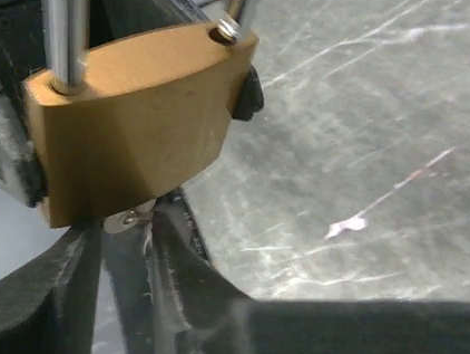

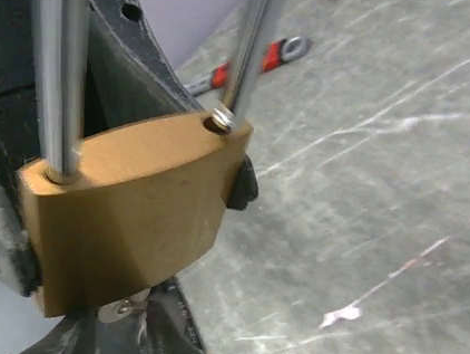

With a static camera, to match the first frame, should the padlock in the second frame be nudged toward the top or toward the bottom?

toward the top

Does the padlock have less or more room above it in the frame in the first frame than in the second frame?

less

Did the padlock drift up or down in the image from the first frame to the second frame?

down

